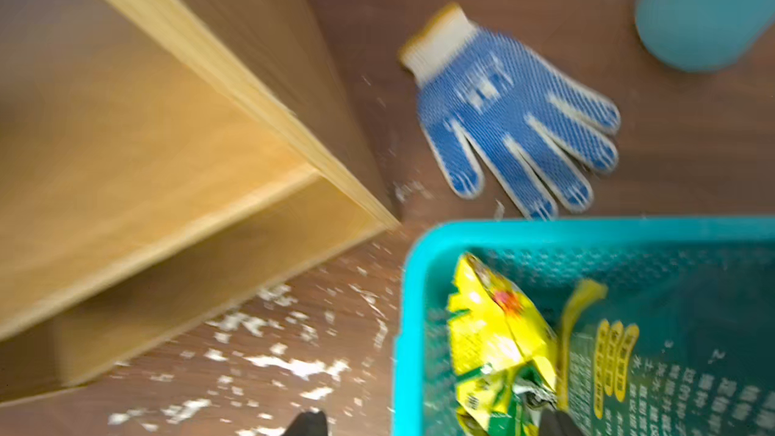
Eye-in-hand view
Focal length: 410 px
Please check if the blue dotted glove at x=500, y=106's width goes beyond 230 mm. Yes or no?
no
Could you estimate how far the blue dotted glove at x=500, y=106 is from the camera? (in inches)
roughly 15 in
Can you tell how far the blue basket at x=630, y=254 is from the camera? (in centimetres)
roughly 25 cm
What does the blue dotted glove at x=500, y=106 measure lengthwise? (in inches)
roughly 8 in
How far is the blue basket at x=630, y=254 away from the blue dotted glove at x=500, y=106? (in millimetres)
roughly 175 mm
